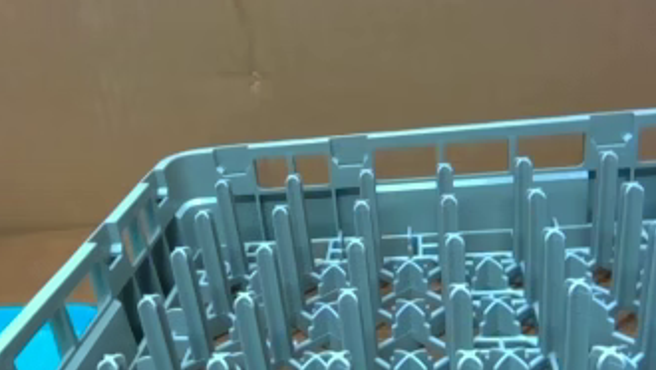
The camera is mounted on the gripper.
Measured from the camera, the cardboard wall at <239, 18> is 57.3 centimetres away.
The surface at <22, 0> appears at a camera distance of 58.8 centimetres.
The vector from the cardboard wall at <239, 18> to the surface at <203, 215> has a length of 20.2 centimetres.
The surface at <649, 38> lies at roughly 54.3 centimetres from the camera.
The surface at <362, 96> sits 58.6 centimetres from the camera.
The surface at <102, 28> and the surface at <203, 215> differ in depth, and the closer of them is the surface at <203, 215>.
